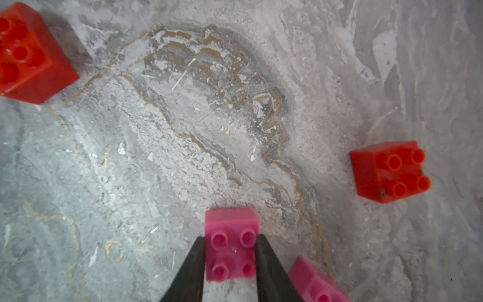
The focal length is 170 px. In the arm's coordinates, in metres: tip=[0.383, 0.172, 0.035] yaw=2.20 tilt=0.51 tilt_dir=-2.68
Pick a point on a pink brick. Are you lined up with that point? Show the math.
Pink brick: pixel (231, 224)
Where the gripper would land: (233, 245)
Gap right in the image ~ -0.001 m
Gap up in the image ~ 0.012 m
Image right, in the arm's axes = (cos(yaw), sin(yaw)) = (cos(2.20), sin(2.20)) = (-0.589, 0.808)
Image up, in the arm's axes = (-sin(yaw), cos(yaw)) = (-0.808, -0.589)
Move = gap right * image right + gap up * image up = -0.001 * (-0.589, 0.808) + 0.012 * (-0.808, -0.589) = (-0.009, -0.008) m
Goal = tip + move = (0.383, 0.172) + (-0.009, -0.008) = (0.374, 0.164) m
Length of the move = sqrt((-0.009)**2 + (-0.008)**2) = 0.012 m
Lined up (within 0.02 m)? 0.012 < 0.02, so yes
